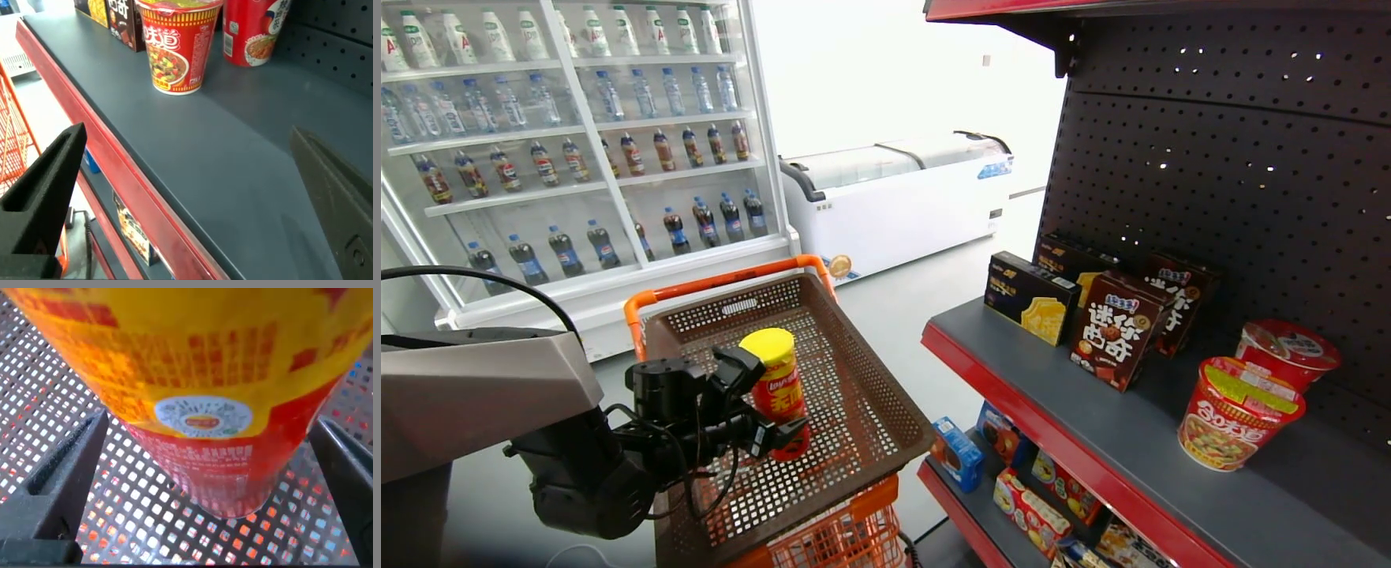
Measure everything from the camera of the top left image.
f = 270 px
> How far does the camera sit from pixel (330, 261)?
8.8 inches
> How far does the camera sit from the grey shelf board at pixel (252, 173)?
11.3 inches
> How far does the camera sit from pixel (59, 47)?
18.6 inches
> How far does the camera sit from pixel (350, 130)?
13.2 inches
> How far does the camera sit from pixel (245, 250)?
9.0 inches
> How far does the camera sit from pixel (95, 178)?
28.7 inches
